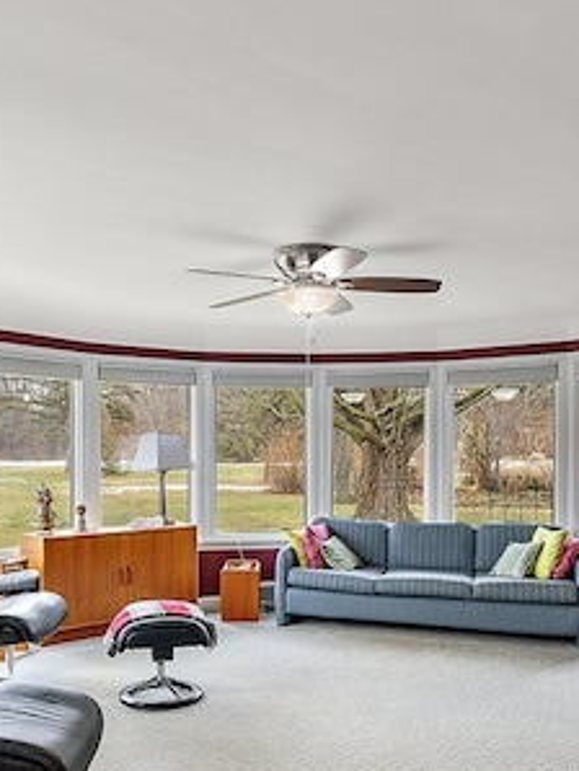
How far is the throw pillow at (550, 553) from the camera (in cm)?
563.3
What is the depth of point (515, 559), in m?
5.754
